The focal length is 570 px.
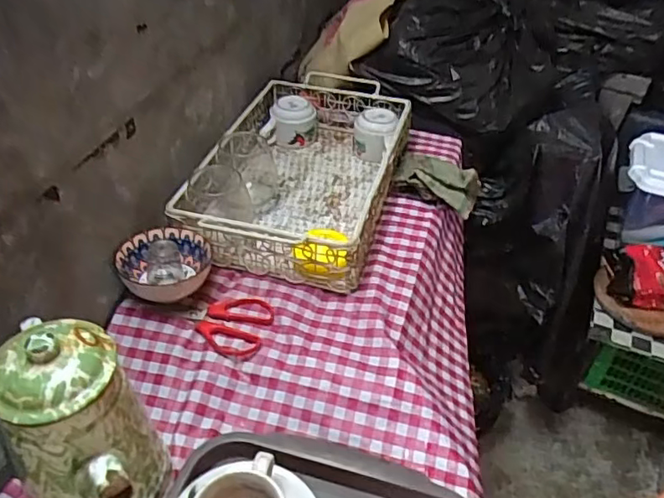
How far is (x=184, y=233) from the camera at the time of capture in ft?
2.307

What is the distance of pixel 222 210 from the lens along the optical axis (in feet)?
2.590

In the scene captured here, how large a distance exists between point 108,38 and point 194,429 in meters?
0.406

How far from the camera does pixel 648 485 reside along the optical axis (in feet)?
4.269

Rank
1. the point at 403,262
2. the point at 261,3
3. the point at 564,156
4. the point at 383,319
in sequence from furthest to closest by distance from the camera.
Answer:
the point at 564,156 → the point at 261,3 → the point at 403,262 → the point at 383,319

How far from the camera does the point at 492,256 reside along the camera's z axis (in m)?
1.159

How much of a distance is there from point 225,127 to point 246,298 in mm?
302

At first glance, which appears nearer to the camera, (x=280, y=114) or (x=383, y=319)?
(x=383, y=319)

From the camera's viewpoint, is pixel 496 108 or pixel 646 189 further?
pixel 646 189

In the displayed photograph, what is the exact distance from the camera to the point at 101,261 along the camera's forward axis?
644 millimetres

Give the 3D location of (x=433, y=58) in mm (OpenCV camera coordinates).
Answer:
(174, -325, 973)

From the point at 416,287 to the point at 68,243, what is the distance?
0.410m

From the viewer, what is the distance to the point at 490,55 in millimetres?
1067

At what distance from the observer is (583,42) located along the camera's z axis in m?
1.357

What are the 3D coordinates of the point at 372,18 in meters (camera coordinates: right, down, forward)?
(0.067, -0.382, 0.946)

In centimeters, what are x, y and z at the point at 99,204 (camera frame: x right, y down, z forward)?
(-25.1, -4.8, 61.6)

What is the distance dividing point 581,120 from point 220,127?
670 mm

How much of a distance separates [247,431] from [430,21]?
0.745 m

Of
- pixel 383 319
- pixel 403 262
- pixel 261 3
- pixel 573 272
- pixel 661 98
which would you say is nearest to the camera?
pixel 383 319

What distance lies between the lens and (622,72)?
1359 millimetres

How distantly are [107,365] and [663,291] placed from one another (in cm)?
108.1

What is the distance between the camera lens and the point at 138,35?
60.6 cm

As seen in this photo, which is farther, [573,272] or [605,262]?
[605,262]
